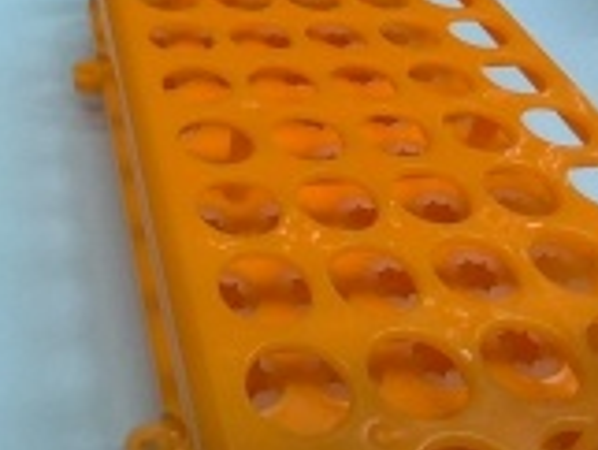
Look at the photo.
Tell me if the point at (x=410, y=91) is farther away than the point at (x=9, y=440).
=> yes
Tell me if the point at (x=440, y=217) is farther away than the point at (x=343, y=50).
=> no
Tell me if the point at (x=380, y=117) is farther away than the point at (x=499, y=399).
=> yes
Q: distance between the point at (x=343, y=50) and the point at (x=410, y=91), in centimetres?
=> roughly 2.4 centimeters
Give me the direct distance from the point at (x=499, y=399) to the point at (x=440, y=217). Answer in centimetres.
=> roughly 5.3 centimeters
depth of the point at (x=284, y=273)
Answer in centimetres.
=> roughly 16.4 centimeters
